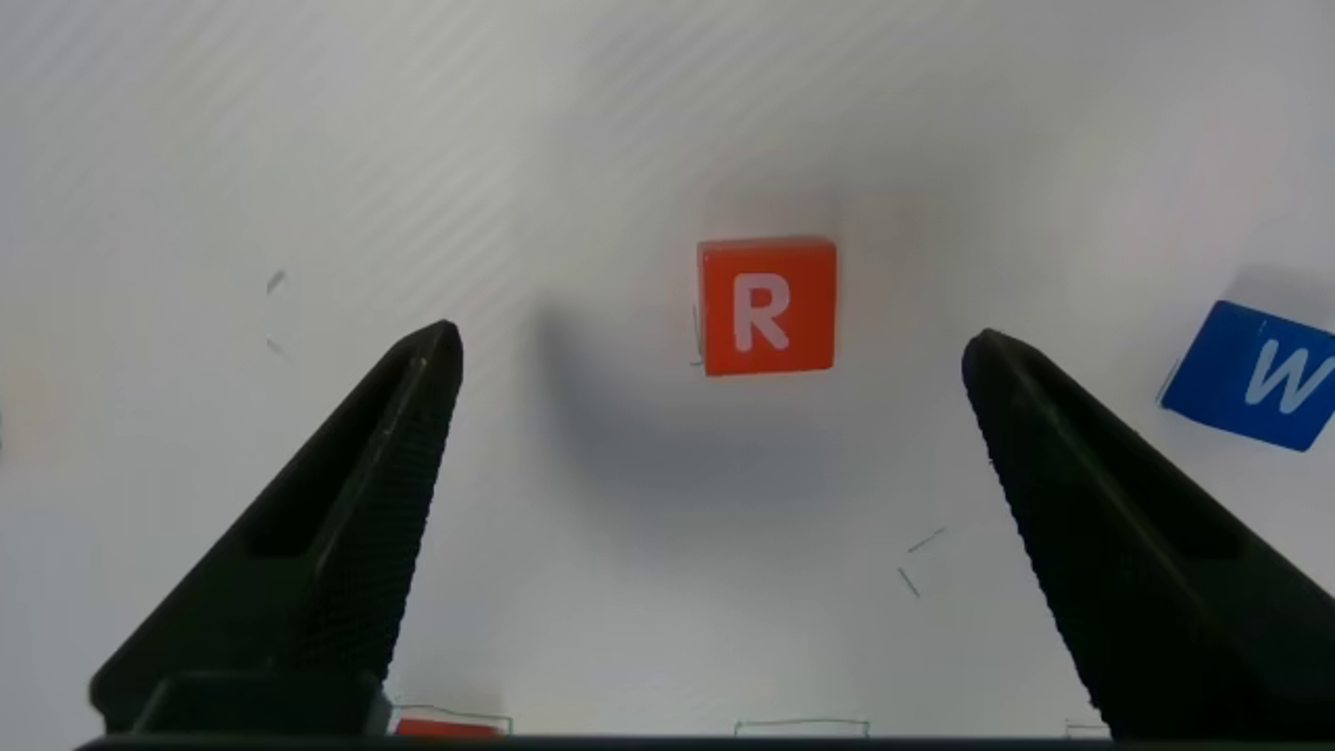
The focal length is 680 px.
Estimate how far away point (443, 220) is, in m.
0.16
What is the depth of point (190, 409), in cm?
17.2
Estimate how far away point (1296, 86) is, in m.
0.15
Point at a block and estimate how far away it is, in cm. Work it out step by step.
Position in the image: (766, 278)
Opposite edges: (701, 308), (834, 303)
Span in the image = sqrt((834 - 701)**2 + (308 - 303)**2) = 133 px
Physical span ~ 3.0 cm
Distance = focal length * physical span / span in the image = 680 * 3.0 / 133 = 15.3 cm
